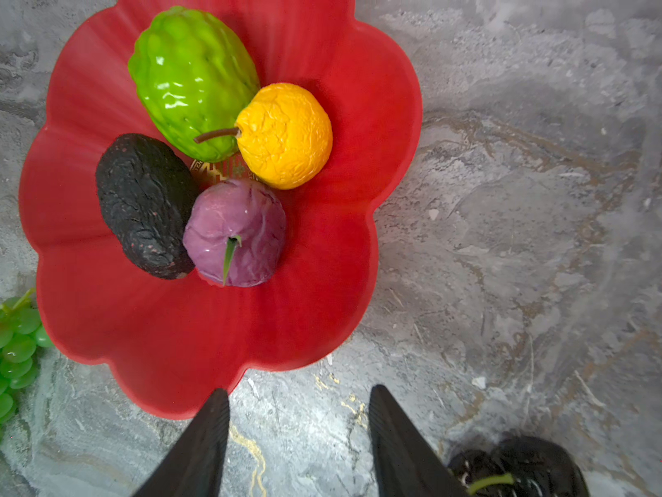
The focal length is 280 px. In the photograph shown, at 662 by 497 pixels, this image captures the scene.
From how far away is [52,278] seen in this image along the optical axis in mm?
158

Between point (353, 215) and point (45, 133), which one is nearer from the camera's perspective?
point (353, 215)

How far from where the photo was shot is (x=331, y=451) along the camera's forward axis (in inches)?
6.54

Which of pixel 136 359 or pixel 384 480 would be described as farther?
pixel 136 359

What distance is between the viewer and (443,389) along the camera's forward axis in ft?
0.522

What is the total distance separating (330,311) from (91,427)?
22.5 centimetres

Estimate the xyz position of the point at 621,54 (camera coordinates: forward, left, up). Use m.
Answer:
(0.158, -0.144, 0.091)

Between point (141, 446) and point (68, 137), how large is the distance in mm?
216

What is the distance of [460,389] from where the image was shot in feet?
0.517

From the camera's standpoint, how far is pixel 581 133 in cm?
15.8

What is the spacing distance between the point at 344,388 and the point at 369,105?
147mm

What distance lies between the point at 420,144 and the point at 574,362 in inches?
5.03

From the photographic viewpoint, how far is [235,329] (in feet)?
0.507

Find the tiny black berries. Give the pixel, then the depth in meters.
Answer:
[520,469], 0.135 meters

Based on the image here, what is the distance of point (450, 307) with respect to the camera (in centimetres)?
16.2

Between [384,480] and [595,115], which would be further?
[595,115]

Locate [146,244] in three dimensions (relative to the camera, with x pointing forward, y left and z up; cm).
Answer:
(14.4, 10.4, 0.2)

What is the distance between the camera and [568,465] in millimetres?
133
